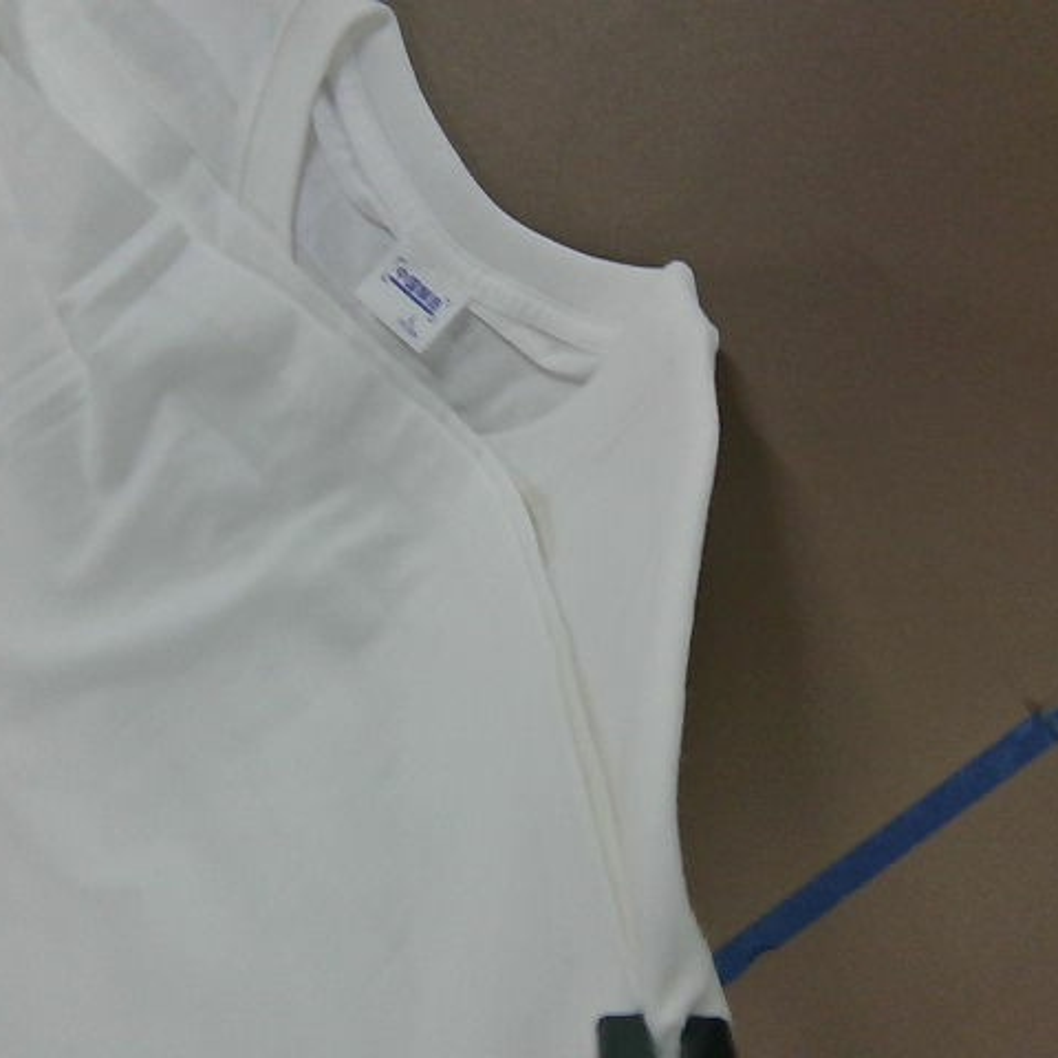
What width must the gripper clear to close on the label?
1) 0.122 m 2) 0.030 m 3) 0.061 m
2
Give the depth of the label relative to the camera.
1) 0.531 m 2) 0.327 m
2
